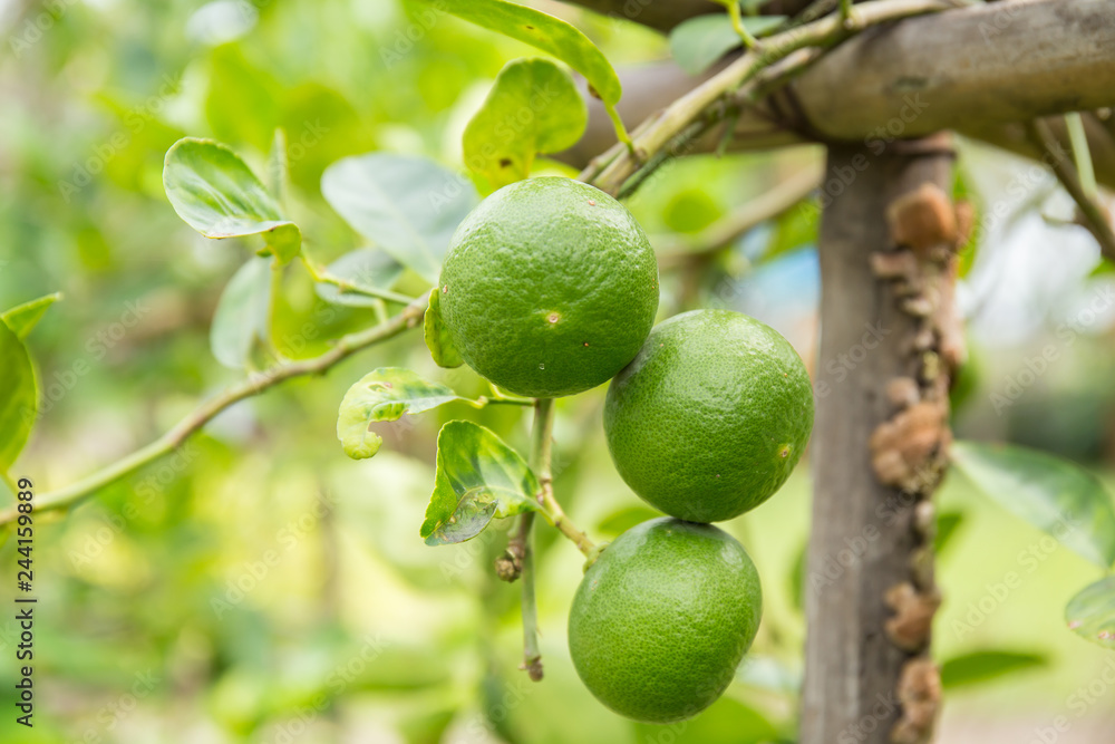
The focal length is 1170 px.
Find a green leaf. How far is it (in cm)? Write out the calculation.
Location: (400, 205)
Opposite edges: (326, 171), (455, 229)
Size in the image = √((455 − 326)² + (229 − 171)²) = 141 px
True size ≈ 4.2 cm
Depth = focal length × true size / size in the image = 1170 × 4.2 / 141 = 34.9 cm
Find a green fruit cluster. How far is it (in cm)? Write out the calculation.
Location: (659, 427)
Opposite edges: (548, 177), (726, 686)
Size in the image = √((726 − 548)² + (686 − 177)²) = 539 px
True size ≈ 11.8 cm
Depth = focal length × true size / size in the image = 1170 × 11.8 / 539 = 25.6 cm
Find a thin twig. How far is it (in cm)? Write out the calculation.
Location: (549, 482)
Opposite edges: (539, 398), (587, 557)
Size in the image = √((587 − 539)² + (557 − 398)²) = 166 px
True size ≈ 3.8 cm
Depth = focal length × true size / size in the image = 1170 × 3.8 / 166 = 26.8 cm
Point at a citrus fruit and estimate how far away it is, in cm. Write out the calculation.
Location: (549, 288)
Opposite edges: (486, 377), (611, 199)
Size in the image = √((611 − 486)² + (377 − 199)²) = 218 px
True size ≈ 4.6 cm
Depth = focal length × true size / size in the image = 1170 × 4.6 / 218 = 24.7 cm
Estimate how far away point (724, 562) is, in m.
0.261
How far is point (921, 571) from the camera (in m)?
0.349
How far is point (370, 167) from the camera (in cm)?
36.5
